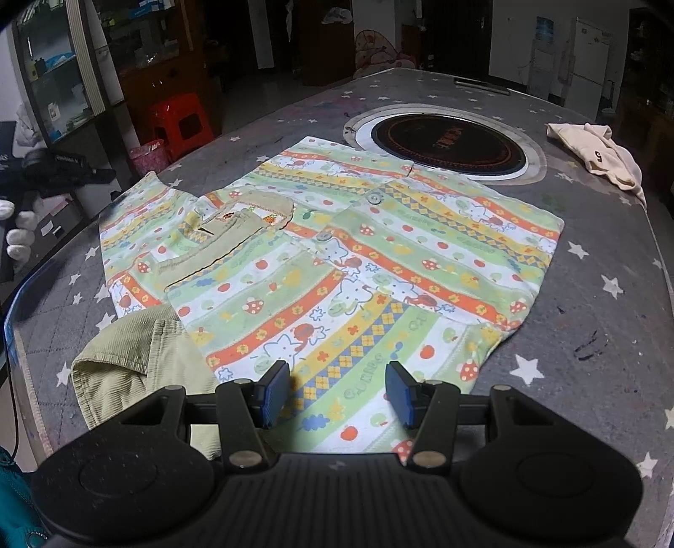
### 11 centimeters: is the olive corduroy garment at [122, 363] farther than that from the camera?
Yep.

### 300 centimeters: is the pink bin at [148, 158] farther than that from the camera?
Nope.

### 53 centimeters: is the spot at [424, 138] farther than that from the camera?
Nope.

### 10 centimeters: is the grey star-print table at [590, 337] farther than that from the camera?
Yep.

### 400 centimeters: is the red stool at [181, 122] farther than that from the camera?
Nope.

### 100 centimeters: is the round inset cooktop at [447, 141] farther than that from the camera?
Nope.

